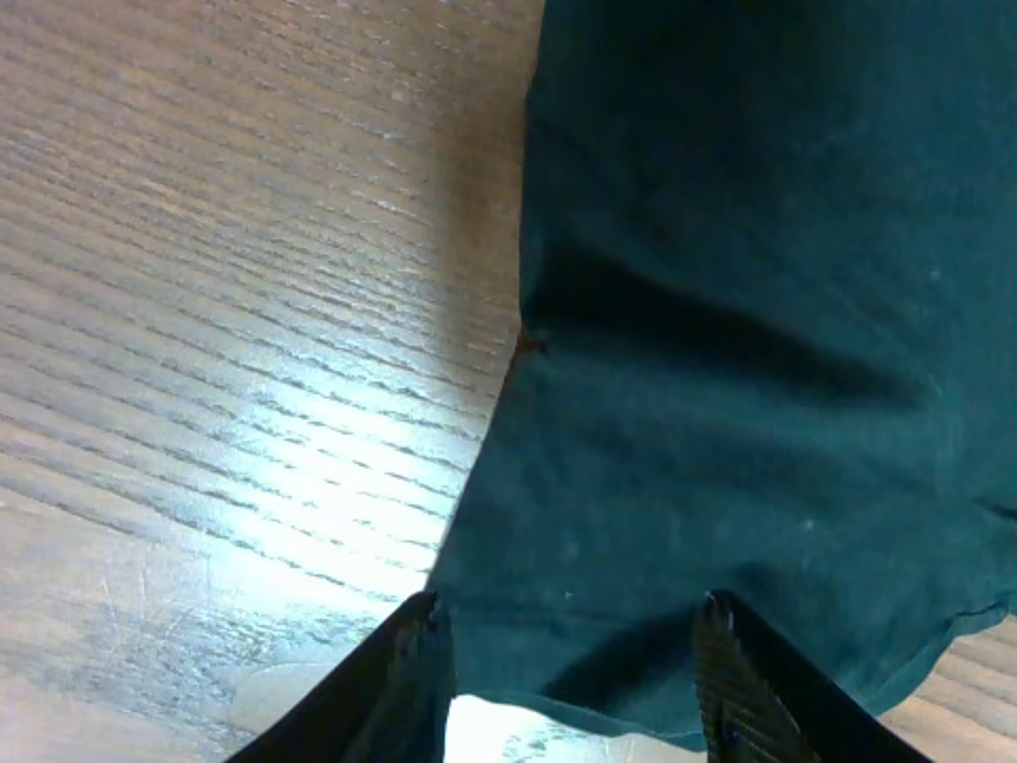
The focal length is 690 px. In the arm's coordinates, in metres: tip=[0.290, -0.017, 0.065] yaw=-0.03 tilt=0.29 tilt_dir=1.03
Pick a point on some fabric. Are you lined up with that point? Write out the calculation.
Fabric: pixel (873, 414)
Going straight down, the gripper lands at: (526, 456)
Error right in the image ≈ 0.090 m
Error up in the image ≈ 0.009 m
Image right, in the arm's axes = (cos(yaw), sin(yaw)) = (cos(-0.03), sin(-0.03)) = (1.000, -0.030)
Image up, in the arm's axes = (-sin(yaw), cos(yaw)) = (0.030, 1.000)
Move = error right * image right + error up * image up = 0.090 * (1.000, -0.030) + 0.009 * (0.030, 1.000) = (0.090, 0.006) m
New position = tip + move = (0.290, -0.017) + (0.090, 0.006) = (0.380, -0.011) m
Length of the move = sqrt(0.090^2 + 0.006^2) = 0.090 m
Lined up (within 0.02 m)? 0.090 >= 0.02, so no
